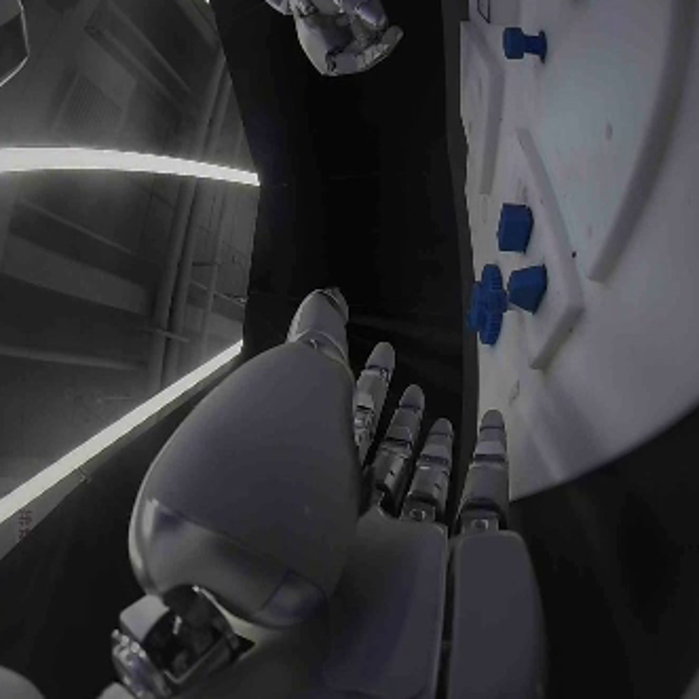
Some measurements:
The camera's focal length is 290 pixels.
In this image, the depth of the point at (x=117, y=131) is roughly 4.6 feet.
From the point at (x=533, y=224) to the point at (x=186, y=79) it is 9.9 feet.
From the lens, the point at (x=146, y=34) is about 4.4 feet away.
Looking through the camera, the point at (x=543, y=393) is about 0.4 feet away.
